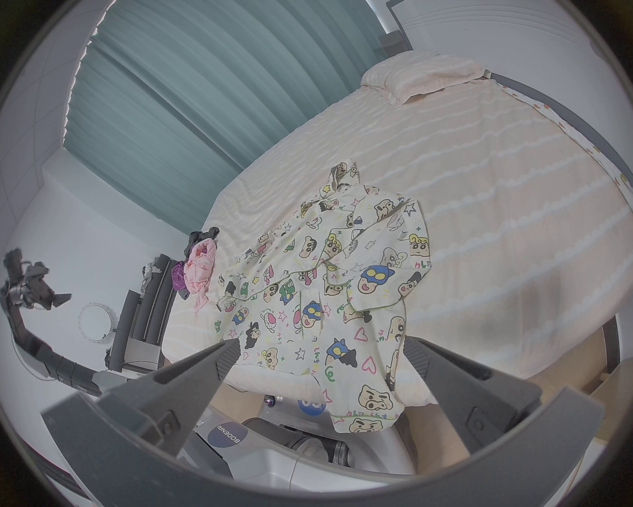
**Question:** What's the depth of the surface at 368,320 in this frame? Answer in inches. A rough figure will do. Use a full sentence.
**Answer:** The surface at 368,320 has a depth from the camera of 9in.

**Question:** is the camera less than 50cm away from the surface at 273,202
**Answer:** no

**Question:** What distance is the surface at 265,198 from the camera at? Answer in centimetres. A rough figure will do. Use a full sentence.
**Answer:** From the lens, the surface at 265,198 is about 71cm away.

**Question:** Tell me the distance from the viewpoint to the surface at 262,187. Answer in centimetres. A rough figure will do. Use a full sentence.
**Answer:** The range from the camera to the surface at 262,187 is 82cm.

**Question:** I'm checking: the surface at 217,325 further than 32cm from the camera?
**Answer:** yes

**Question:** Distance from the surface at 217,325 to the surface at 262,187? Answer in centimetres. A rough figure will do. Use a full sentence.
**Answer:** The estimated distance from the surface at 217,325 to the surface at 262,187 is 65cm.

